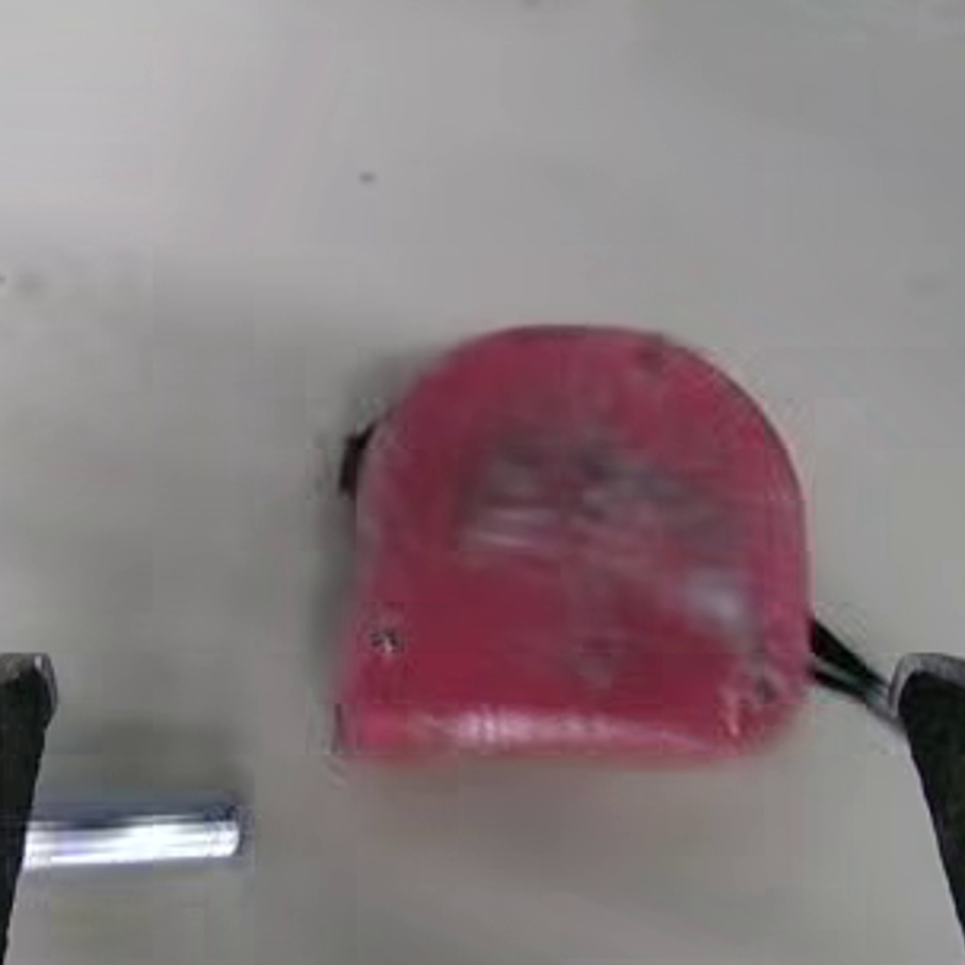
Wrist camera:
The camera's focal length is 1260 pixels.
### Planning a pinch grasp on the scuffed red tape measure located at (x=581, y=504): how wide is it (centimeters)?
5.3

